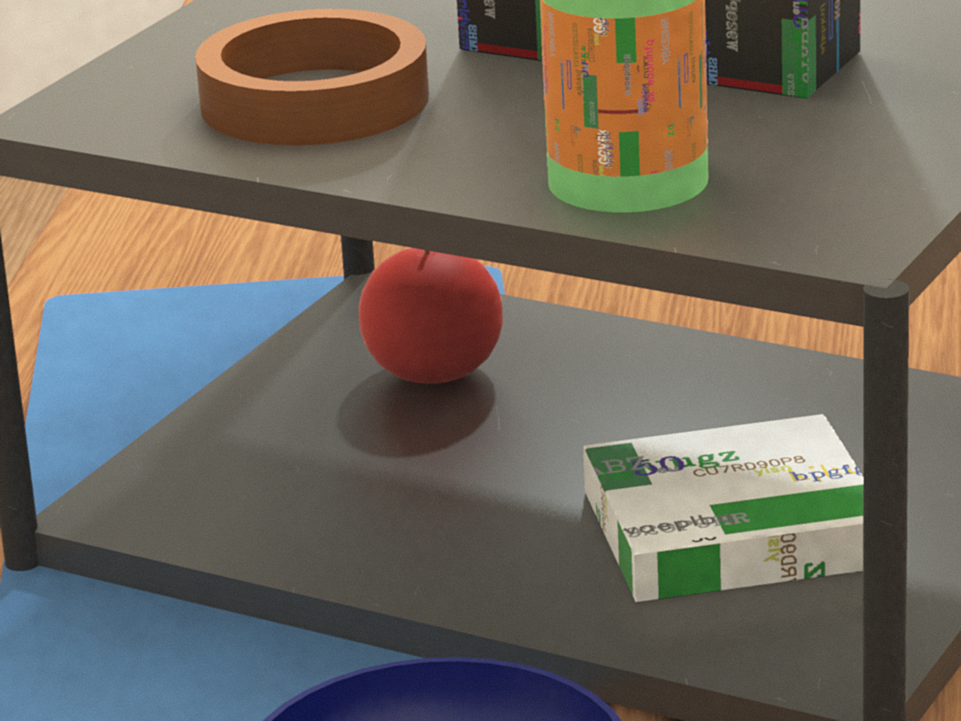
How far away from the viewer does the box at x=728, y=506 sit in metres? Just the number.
1.38
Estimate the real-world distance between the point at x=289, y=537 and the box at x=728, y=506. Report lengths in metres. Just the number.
0.20
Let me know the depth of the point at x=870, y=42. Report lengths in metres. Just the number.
1.40
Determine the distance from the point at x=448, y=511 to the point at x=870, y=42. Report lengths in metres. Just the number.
0.28
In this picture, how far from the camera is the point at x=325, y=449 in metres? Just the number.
1.50
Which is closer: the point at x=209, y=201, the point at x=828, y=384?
point at x=209, y=201
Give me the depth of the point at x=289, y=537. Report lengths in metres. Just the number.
1.42
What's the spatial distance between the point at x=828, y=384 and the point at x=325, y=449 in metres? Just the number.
0.24
